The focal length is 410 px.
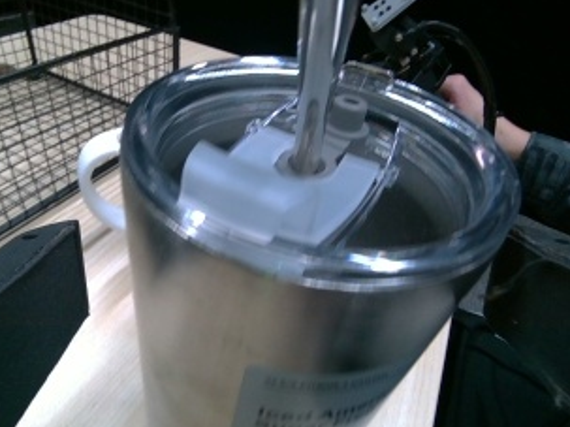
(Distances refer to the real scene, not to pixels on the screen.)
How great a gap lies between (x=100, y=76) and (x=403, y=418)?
18.10 inches

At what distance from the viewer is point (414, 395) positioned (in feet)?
0.733

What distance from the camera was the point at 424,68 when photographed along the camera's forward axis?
385 mm

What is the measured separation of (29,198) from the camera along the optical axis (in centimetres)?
29.2

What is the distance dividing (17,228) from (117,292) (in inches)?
3.64

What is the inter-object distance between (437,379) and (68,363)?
7.89 inches

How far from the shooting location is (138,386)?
0.204 meters

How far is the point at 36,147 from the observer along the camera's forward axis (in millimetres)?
341

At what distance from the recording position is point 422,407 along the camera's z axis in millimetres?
219

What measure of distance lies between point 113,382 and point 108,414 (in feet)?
0.054

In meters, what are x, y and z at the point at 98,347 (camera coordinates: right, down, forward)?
(-0.103, 0.074, 0.216)

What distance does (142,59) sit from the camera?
0.515 m

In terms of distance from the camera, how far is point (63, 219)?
0.282m

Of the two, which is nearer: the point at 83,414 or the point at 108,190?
the point at 83,414

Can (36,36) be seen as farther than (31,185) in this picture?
Yes

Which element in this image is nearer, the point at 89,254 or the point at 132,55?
the point at 89,254

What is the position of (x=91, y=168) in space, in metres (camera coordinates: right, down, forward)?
(-0.105, -0.024, 0.212)

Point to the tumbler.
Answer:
(301, 271)
